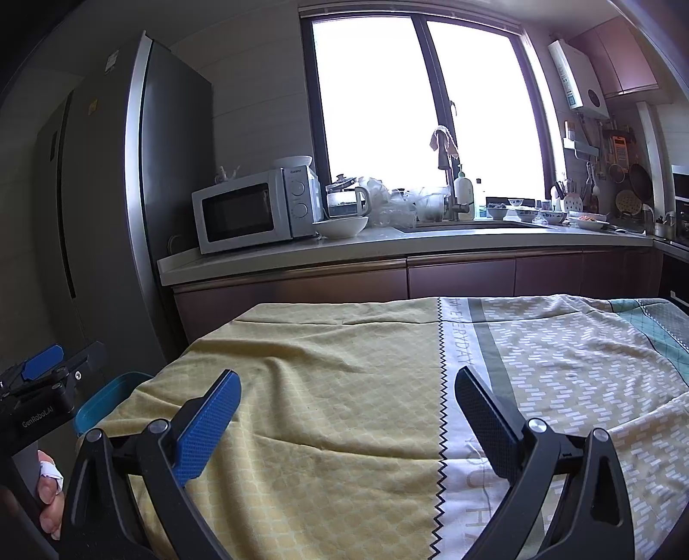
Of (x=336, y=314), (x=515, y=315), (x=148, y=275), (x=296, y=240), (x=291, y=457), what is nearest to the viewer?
(x=291, y=457)

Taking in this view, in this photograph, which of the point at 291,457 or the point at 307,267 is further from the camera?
the point at 307,267

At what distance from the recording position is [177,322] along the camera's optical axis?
77.7cm

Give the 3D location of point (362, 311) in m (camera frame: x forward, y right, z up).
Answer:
(0.446, 0.028, -0.021)

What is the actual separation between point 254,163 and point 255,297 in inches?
30.24

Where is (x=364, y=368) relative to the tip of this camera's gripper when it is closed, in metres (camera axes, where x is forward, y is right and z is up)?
(0.164, 0.020, -0.041)

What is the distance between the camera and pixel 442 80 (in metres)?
1.009

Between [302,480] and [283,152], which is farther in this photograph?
[283,152]

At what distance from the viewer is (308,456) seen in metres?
0.180

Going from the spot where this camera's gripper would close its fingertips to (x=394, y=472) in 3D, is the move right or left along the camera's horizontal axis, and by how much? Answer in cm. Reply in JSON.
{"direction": "right", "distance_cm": 3.3}

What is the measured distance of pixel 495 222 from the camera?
106.1 centimetres

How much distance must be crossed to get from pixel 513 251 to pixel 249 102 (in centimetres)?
132.3

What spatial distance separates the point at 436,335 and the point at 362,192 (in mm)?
886

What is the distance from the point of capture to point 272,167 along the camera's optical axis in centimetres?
88.2

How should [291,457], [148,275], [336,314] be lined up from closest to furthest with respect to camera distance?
[291,457]
[336,314]
[148,275]

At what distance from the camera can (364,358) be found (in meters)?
0.312

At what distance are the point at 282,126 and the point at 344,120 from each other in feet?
1.069

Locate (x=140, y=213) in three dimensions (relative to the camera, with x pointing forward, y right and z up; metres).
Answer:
(0.602, -0.635, 0.265)

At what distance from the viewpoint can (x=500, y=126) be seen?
1.097 m

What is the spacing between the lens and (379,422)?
211mm

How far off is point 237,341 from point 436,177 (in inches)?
49.55

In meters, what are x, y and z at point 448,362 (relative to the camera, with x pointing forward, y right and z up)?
(0.279, 0.116, -0.072)

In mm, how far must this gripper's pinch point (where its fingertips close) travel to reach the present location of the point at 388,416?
116

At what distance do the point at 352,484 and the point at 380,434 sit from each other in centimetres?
5.3

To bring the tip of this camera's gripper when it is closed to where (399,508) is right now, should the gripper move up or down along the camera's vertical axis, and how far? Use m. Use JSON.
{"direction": "down", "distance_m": 0.099}

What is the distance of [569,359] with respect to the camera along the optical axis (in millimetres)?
225

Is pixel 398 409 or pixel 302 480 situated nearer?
pixel 302 480
